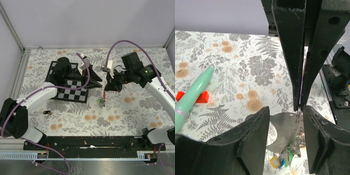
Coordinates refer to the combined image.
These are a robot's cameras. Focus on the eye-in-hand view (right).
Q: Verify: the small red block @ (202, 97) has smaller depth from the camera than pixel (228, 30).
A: Yes.
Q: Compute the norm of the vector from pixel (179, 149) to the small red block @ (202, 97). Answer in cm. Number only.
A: 45.8
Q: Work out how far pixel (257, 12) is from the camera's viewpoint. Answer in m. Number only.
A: 0.660
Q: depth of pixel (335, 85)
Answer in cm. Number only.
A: 49.3
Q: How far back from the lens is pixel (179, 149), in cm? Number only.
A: 3.5
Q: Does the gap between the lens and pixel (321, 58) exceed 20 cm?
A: No.
